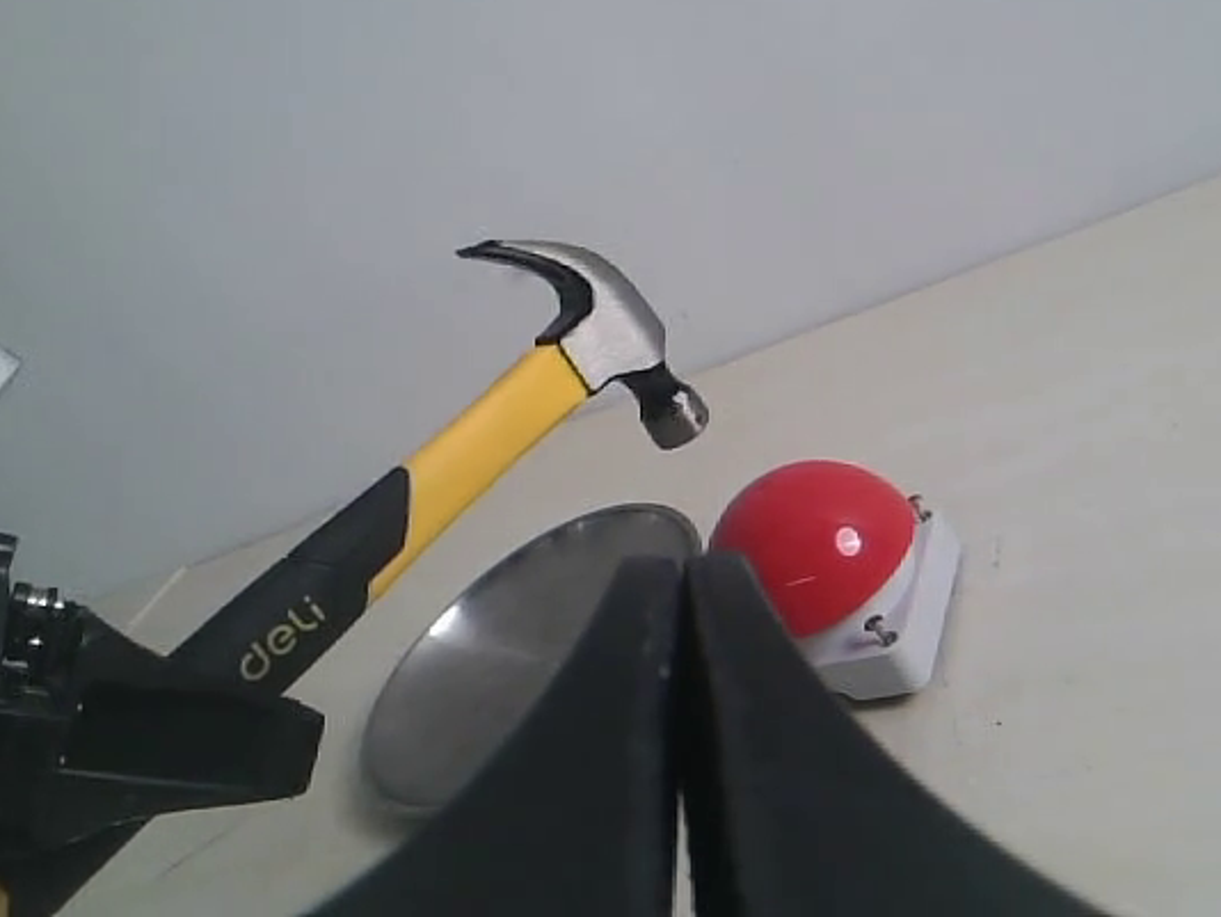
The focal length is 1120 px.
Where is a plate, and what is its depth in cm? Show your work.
Pixel: (492, 655)
Edge pixels: (372, 780), (651, 503)
Apparent span = √((651 − 372)² + (780 − 503)²) = 393 px
Physical span ≈ 19.4 cm
Distance = focal length × physical span ÷ apparent span = 1120 × 19.4 ÷ 393 = 55.3 cm
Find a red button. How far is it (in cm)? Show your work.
Pixel: (822, 536)
Edge pixels: (776, 466), (936, 661)
Apparent span = √((936 − 776)² + (661 − 466)²) = 252 px
Physical span ≈ 9.4 cm
Distance = focal length × physical span ÷ apparent span = 1120 × 9.4 ÷ 252 = 41.8 cm
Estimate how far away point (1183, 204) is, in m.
0.614
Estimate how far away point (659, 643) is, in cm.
9.5
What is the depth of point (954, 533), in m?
0.487
